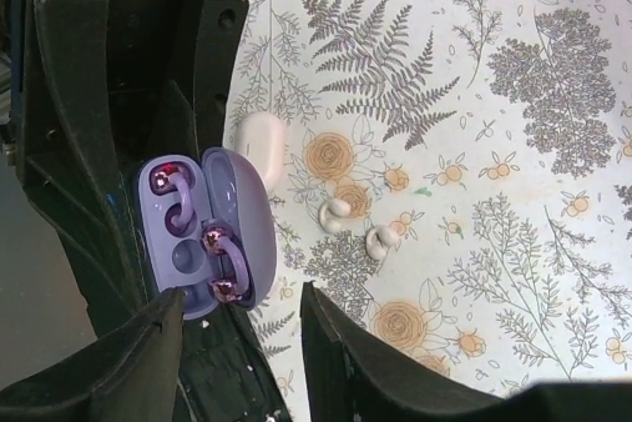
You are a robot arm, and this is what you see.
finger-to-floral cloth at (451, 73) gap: 33 centimetres.
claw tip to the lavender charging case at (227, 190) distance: 5 centimetres.
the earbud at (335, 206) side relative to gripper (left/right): Right.
